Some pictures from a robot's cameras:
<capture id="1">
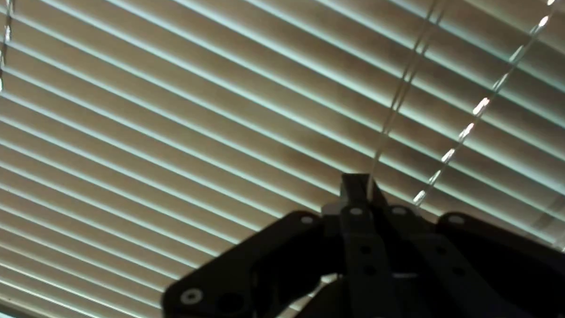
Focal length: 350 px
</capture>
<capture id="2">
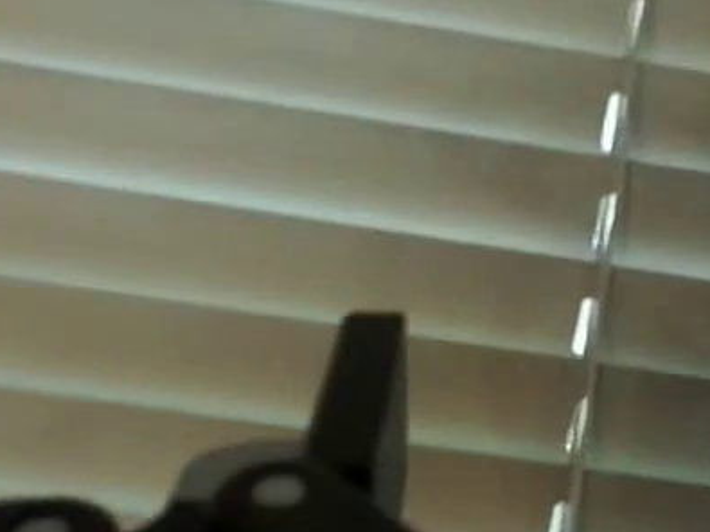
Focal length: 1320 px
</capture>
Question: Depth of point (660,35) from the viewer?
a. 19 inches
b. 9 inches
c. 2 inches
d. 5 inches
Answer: b

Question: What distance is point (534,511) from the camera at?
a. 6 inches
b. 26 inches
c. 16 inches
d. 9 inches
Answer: d

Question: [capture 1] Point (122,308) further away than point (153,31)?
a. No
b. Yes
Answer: b

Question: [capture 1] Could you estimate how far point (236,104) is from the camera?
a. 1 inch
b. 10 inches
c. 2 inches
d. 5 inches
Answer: b

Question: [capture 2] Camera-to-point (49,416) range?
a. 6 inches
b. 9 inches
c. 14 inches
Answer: b

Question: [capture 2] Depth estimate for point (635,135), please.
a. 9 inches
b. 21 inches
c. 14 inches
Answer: a

